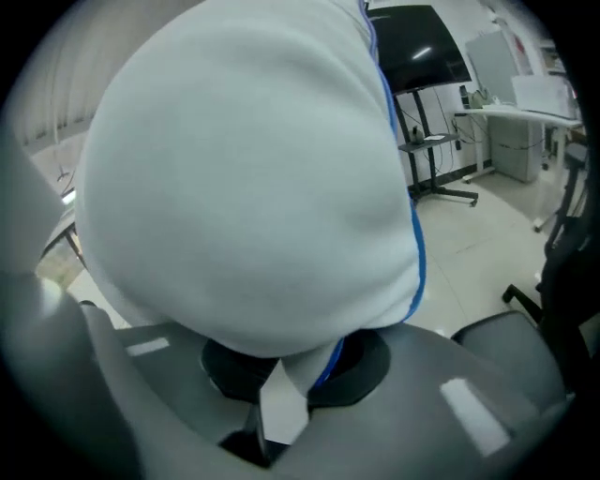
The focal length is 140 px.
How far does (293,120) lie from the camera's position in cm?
7.1

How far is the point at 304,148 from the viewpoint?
0.072 m

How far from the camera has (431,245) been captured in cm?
103.5

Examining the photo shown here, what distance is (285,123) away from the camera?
7.1 cm

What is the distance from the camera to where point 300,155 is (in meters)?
0.072

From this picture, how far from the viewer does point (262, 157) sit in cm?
7.3

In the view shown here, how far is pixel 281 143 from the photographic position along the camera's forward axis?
7.2 cm

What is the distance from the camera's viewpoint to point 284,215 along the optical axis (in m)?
0.074

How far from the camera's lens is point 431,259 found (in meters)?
0.974
